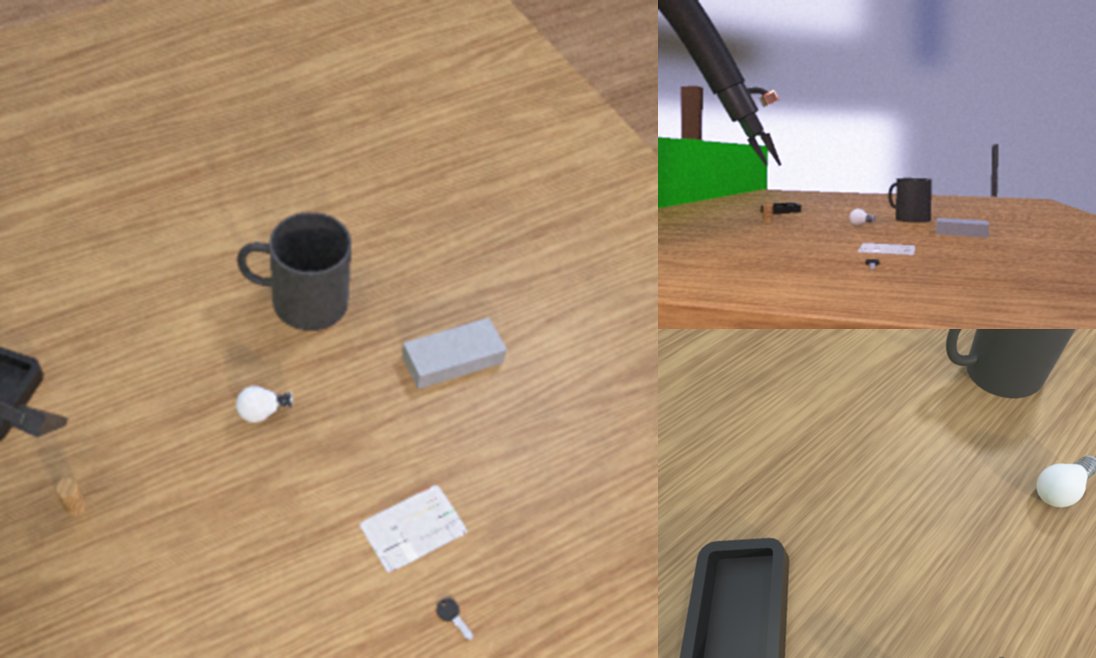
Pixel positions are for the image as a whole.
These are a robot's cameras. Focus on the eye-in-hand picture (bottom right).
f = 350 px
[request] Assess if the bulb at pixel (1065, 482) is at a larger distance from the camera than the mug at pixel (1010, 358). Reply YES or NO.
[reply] NO
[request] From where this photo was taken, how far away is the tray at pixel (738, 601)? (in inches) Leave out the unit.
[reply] 9.8
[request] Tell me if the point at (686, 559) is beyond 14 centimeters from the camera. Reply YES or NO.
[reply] YES
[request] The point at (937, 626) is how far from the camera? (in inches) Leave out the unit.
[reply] 9.7
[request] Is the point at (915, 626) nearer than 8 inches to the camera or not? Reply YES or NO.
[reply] NO
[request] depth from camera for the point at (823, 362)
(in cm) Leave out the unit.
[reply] 37.3
